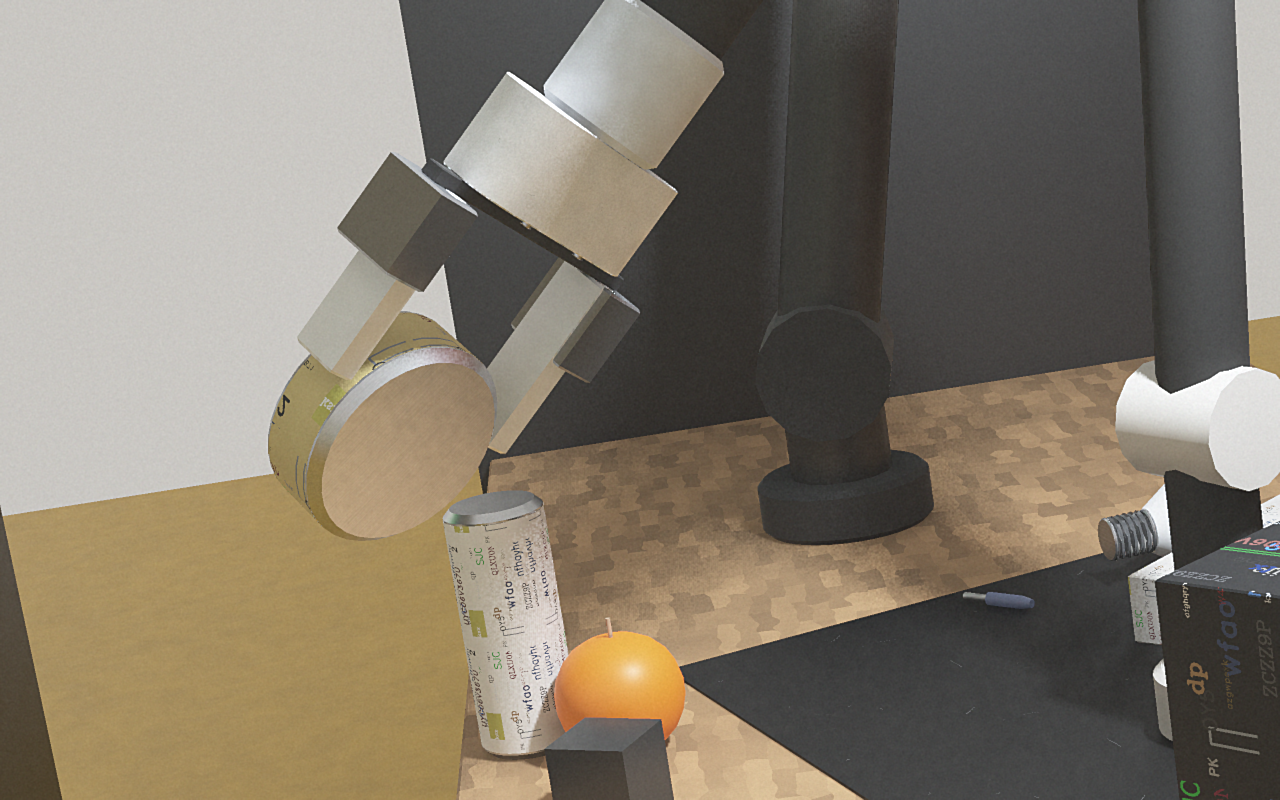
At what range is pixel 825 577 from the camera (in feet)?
5.118

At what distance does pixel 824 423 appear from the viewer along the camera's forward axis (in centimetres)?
161.8

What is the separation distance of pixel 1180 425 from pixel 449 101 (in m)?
0.943

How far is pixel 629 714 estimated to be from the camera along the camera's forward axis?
1268 mm

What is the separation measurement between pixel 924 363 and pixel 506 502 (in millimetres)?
779

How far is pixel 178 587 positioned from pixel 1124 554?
3677 mm

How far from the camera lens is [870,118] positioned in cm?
159.2

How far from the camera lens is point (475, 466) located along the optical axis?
0.965 meters

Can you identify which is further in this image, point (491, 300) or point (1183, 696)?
point (491, 300)

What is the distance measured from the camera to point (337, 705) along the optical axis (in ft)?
13.184

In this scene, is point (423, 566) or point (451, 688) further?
point (423, 566)

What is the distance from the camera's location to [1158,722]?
122.6 cm

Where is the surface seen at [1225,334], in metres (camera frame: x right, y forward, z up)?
(0.266, 1.144, 0.030)

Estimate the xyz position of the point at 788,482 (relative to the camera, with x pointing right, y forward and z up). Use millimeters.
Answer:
(98, 1664, -55)

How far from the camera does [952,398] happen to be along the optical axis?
199.0 cm

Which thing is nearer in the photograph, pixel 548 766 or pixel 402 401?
pixel 402 401

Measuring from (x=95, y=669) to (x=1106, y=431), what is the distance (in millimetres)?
2959
